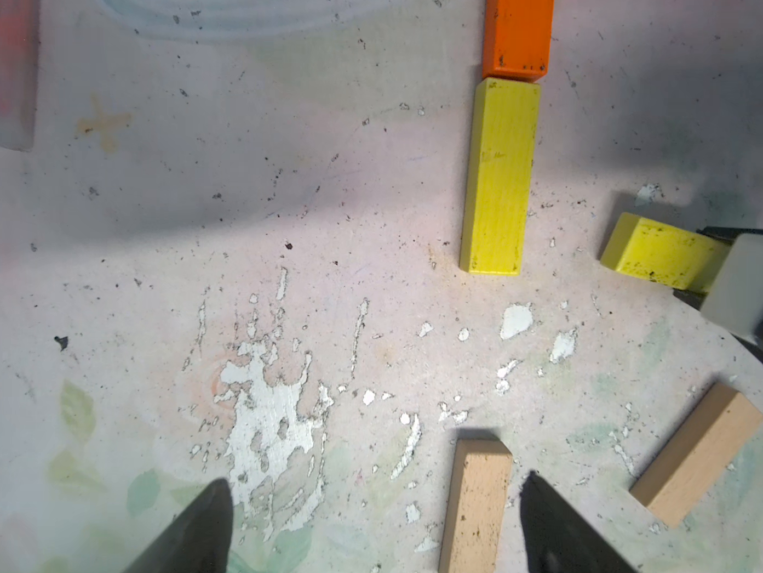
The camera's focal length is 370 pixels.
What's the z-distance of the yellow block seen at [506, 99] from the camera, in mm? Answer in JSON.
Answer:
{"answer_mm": 178}
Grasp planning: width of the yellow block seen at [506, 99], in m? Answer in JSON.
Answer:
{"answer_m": 0.032}
